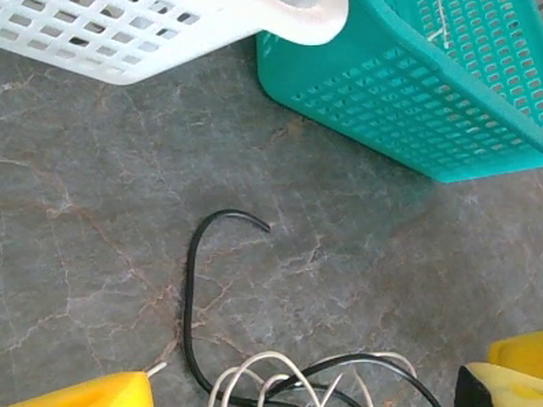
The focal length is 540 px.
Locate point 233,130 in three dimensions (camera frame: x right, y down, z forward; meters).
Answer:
(-0.020, -0.039, 0.293)

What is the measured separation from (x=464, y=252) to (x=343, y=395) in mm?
192

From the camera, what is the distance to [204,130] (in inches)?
10.96

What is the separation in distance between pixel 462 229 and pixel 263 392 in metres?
0.253

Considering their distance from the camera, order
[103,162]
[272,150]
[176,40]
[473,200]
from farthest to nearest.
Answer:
[473,200], [272,150], [103,162], [176,40]

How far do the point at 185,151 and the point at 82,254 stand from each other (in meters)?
0.076

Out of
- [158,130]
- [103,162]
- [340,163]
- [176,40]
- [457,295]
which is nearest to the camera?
[176,40]

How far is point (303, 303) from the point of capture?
10.90 inches

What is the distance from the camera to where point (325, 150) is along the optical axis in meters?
0.341

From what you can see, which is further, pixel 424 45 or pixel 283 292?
pixel 283 292

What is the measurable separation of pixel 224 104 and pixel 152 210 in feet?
0.276

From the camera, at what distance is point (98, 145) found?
23.3cm

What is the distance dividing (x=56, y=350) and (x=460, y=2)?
1.466 ft

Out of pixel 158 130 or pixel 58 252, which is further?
pixel 158 130

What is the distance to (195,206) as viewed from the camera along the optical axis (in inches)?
10.04

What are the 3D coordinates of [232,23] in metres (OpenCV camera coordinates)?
(-0.013, -0.061, 0.182)

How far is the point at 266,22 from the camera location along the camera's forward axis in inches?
6.55

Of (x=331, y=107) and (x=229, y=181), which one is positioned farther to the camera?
(x=331, y=107)

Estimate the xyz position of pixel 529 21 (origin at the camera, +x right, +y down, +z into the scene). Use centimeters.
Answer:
(21.4, -15.1, 43.0)

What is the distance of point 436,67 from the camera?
0.799 ft

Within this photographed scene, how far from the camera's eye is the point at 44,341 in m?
0.189

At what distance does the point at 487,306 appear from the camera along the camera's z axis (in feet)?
1.315
